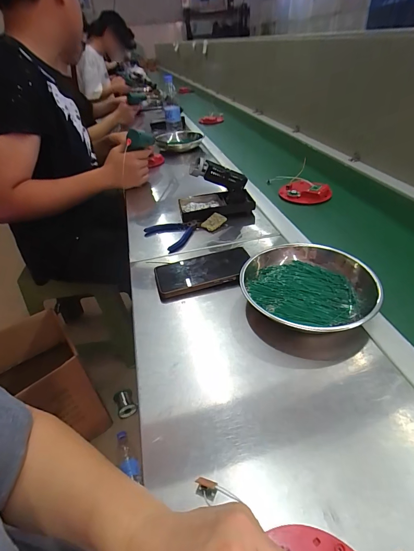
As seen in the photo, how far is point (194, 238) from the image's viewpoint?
629 mm

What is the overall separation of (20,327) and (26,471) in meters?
0.911

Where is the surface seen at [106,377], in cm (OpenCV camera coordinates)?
(-38.6, 39.4, 116.3)

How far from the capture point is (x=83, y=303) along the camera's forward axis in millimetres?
1563

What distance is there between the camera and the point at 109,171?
2.776ft

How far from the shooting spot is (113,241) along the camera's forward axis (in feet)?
3.107

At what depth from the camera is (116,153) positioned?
82.7 cm

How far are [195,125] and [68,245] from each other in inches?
39.07

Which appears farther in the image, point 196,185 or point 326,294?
point 196,185

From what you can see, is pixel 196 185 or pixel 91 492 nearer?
pixel 91 492

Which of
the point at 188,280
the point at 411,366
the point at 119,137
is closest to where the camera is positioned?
the point at 411,366

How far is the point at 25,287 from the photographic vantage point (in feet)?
3.233

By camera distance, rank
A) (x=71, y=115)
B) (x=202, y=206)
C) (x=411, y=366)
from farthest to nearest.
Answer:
(x=71, y=115) > (x=202, y=206) > (x=411, y=366)

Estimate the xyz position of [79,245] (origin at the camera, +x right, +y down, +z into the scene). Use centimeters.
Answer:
(-39.3, -9.2, 93.3)

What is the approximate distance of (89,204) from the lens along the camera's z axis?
2.895 feet

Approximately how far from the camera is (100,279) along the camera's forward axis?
38.72 inches

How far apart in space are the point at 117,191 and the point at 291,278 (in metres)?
0.620

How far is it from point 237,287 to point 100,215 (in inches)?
23.34

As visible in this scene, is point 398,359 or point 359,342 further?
point 359,342

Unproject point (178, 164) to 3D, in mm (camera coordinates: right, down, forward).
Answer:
(-109, -417, 1135)

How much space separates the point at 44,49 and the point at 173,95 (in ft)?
1.894

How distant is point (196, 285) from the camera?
484mm

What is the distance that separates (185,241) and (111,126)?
1.553 metres
